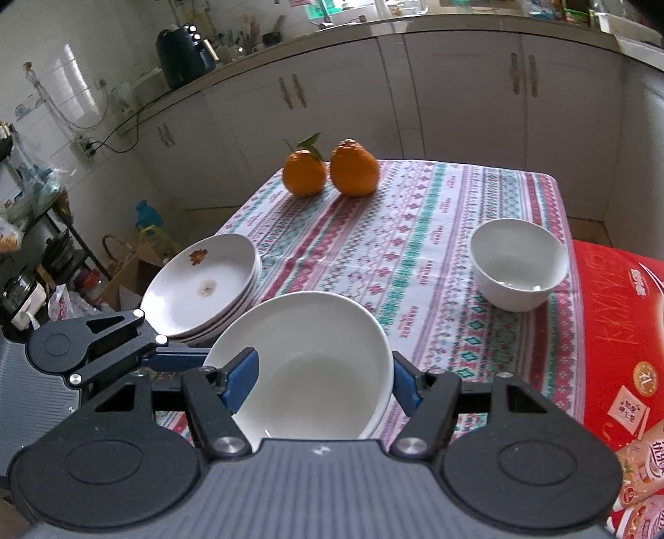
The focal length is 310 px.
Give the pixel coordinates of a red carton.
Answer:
(618, 344)

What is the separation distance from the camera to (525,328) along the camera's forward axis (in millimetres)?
250

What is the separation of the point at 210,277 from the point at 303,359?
0.284 m

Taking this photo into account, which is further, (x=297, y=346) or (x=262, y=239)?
(x=262, y=239)

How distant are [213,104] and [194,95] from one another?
118mm

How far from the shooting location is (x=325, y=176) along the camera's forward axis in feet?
1.679

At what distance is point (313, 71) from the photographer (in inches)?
36.02

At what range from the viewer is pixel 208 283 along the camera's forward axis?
0.404 meters

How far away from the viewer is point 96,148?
1.306 m

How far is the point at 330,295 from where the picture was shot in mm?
160

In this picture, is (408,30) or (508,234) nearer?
(508,234)

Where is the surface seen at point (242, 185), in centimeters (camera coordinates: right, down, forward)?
(-40.1, -50.5, 149.7)

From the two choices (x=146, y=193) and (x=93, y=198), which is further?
(x=146, y=193)

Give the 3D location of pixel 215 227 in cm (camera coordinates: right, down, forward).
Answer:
(-62.3, -33.9, 173.4)

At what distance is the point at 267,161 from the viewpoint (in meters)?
1.325

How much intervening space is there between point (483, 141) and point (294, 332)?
104.3cm

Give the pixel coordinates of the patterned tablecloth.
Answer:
(415, 232)

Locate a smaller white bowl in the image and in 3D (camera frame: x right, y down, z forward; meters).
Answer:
[519, 261], at (0.220, -0.025, 0.291)

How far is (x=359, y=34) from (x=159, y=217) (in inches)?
57.05

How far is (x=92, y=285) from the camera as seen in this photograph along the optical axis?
1.259m
